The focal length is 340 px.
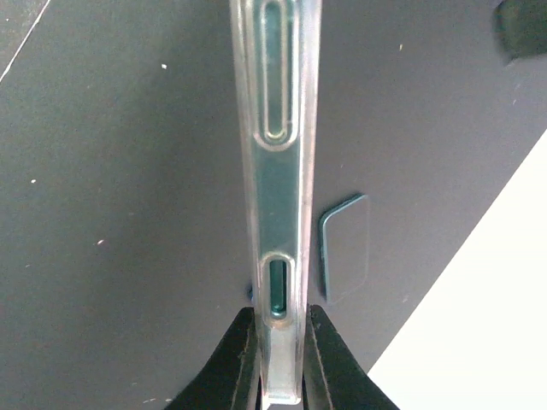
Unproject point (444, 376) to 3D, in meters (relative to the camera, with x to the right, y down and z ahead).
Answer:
(0.309, 0.302, 0.587)

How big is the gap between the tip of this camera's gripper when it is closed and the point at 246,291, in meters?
0.26

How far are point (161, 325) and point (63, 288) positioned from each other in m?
0.10

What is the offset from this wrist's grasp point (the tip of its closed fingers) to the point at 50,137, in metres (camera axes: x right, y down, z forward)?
(-0.133, -0.074, 0.101)

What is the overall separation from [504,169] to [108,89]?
653 mm

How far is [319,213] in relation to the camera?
36.1cm

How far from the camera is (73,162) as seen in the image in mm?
209

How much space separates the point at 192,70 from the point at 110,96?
56 mm

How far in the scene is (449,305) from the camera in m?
0.62

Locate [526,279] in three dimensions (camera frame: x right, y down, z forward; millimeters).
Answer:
(439, 126, 567)

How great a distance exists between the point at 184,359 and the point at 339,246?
0.21 m

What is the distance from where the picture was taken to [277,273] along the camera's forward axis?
0.07 metres

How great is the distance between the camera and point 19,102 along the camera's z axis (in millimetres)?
182

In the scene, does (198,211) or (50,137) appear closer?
(50,137)

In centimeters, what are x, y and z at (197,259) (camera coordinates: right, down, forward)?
(-6.5, 4.7, 29.6)

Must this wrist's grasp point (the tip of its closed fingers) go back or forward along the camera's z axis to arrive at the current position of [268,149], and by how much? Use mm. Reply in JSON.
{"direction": "back", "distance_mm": 44}

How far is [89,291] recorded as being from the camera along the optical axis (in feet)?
0.83

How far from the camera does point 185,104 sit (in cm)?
23.2

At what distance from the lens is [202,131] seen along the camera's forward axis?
9.74 inches

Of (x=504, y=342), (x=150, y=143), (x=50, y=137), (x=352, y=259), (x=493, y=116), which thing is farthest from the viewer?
(x=504, y=342)

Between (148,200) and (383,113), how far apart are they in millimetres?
250

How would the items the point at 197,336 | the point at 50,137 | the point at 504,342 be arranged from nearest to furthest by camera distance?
1. the point at 50,137
2. the point at 197,336
3. the point at 504,342

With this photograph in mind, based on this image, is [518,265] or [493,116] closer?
[493,116]

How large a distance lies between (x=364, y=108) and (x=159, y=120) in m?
0.20

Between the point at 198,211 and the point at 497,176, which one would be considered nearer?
the point at 198,211

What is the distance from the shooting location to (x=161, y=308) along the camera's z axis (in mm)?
298

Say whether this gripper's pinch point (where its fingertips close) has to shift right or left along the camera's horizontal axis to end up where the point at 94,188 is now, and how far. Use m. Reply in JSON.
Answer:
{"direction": "left", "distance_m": 0.120}
